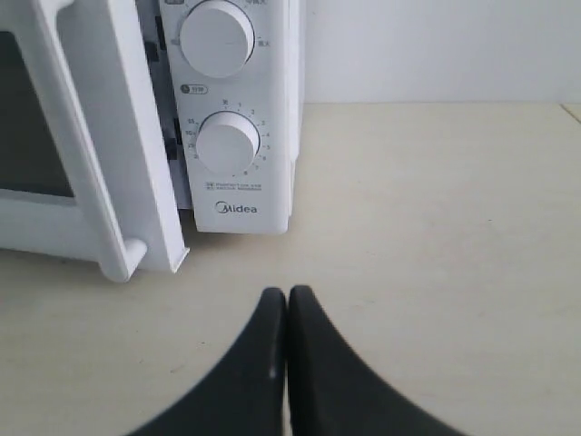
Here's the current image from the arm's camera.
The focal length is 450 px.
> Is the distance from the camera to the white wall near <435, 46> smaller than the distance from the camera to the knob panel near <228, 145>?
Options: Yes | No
No
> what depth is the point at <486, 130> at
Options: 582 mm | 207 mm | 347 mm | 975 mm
582 mm
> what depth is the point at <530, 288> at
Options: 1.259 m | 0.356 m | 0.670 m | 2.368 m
0.356 m
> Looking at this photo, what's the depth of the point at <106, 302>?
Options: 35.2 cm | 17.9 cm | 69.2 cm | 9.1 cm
35.2 cm
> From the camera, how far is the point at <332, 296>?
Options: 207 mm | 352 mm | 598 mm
352 mm
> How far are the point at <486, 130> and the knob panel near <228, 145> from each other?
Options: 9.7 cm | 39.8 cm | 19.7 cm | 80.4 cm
39.8 cm
